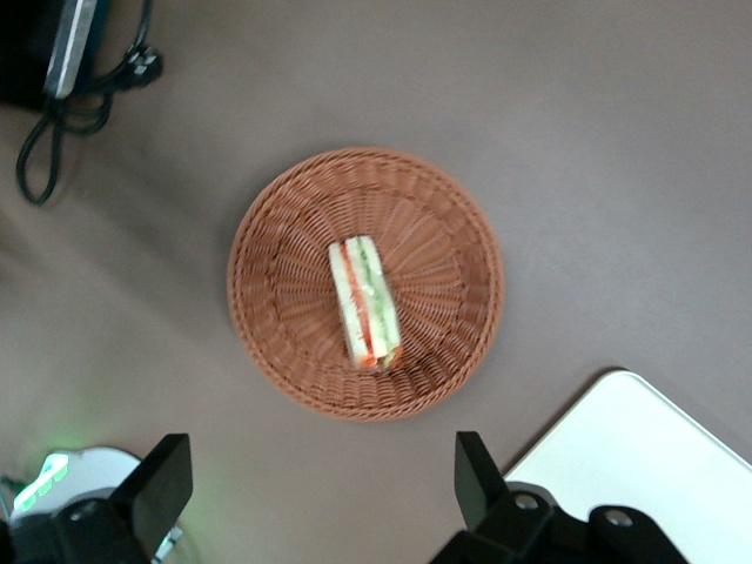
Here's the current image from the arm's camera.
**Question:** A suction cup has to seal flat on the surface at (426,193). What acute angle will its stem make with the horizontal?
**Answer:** 34 deg

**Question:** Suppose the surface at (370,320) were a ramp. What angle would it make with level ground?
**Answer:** 44 deg

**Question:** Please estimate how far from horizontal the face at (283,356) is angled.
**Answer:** 58 deg

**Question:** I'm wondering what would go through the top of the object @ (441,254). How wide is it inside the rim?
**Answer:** 10.7 inches

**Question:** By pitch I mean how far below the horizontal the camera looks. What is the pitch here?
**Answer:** 79 deg

